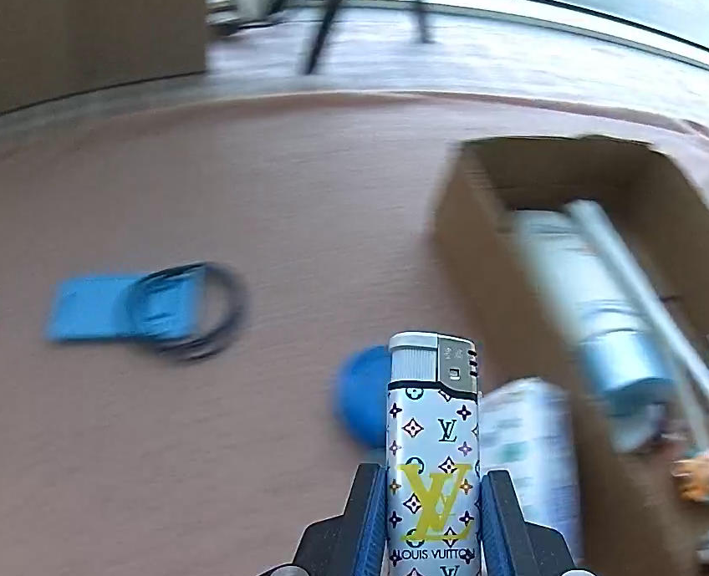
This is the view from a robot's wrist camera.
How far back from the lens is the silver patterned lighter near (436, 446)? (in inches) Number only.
4.4
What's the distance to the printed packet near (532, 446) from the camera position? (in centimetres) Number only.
17.4
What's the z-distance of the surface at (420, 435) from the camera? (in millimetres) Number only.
113
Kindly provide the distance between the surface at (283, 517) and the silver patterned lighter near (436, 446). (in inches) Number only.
4.5
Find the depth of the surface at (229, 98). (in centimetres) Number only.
36.1
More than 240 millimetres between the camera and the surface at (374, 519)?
no
